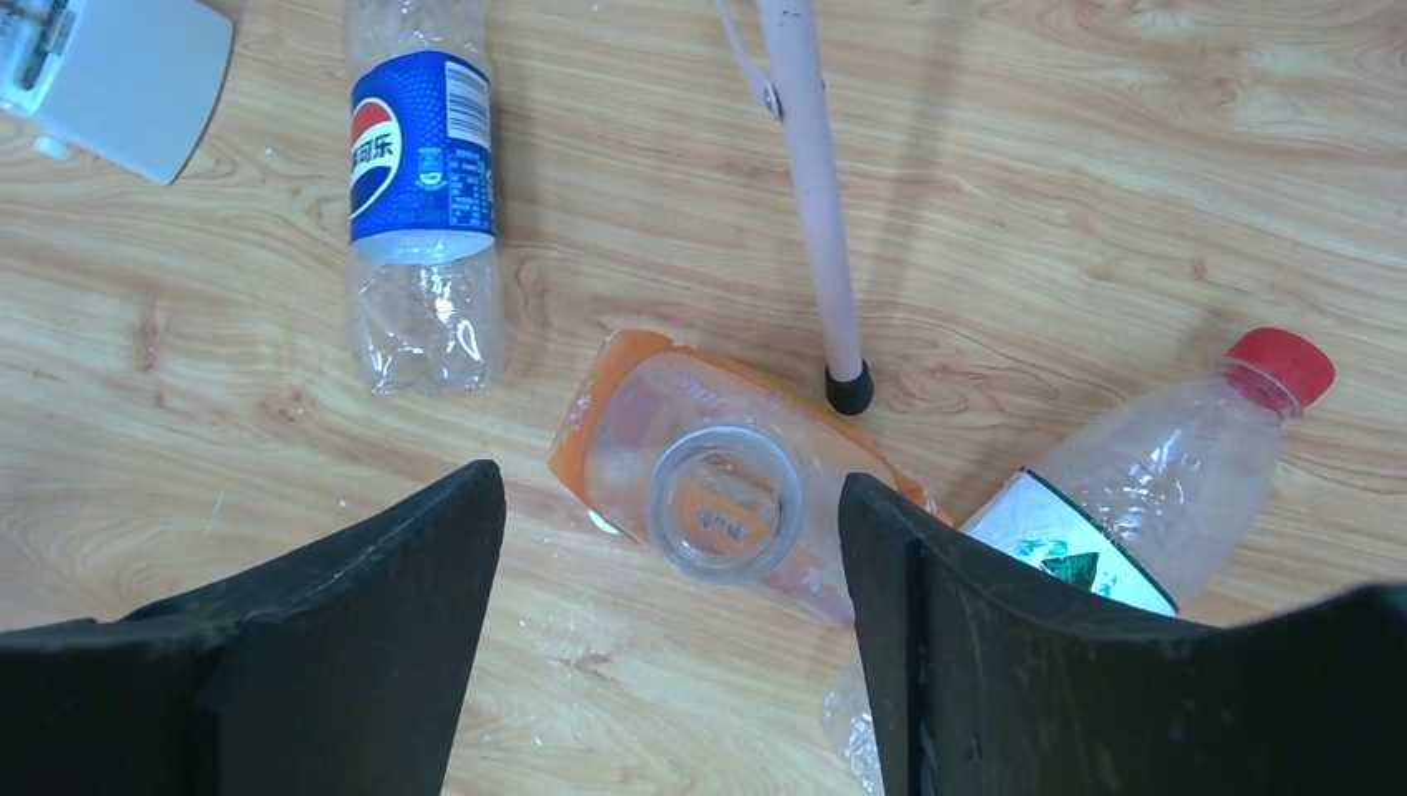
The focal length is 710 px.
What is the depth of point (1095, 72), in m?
0.30
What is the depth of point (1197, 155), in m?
0.30
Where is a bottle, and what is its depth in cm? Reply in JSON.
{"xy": [422, 274], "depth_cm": 29.4}
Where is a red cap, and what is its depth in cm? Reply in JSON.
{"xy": [1273, 349], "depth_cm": 25.5}
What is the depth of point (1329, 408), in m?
0.29
